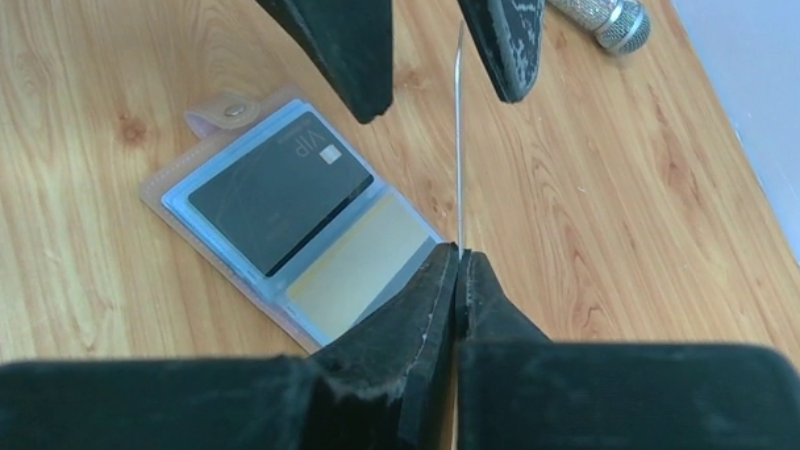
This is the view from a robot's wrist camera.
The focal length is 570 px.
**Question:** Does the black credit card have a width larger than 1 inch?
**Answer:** Yes

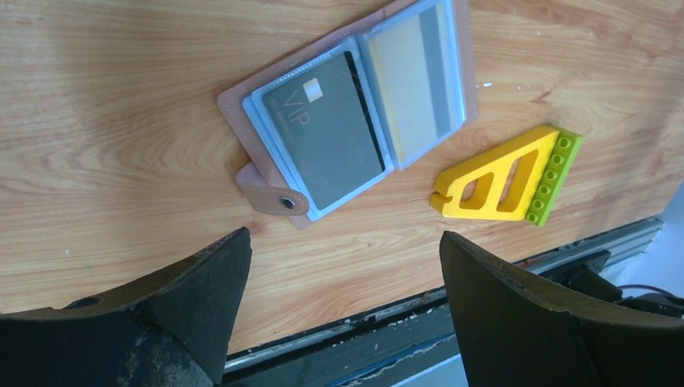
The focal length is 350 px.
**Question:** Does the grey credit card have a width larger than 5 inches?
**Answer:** No

